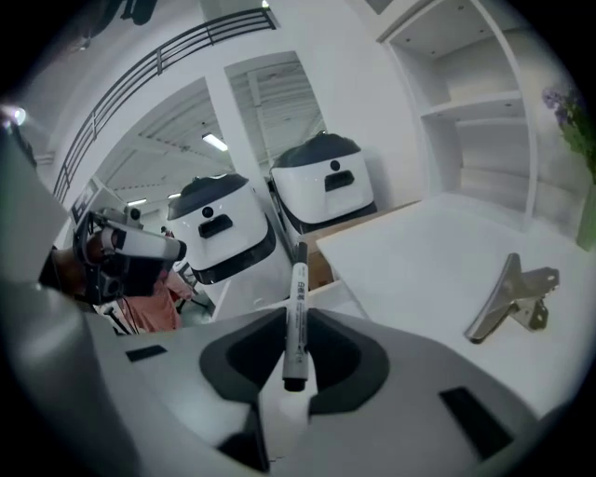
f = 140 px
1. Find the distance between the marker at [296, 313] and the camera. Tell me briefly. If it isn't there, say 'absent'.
I'd estimate 3.6 inches.
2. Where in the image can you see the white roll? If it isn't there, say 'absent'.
absent
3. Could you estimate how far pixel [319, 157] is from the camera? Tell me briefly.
23.3 inches.
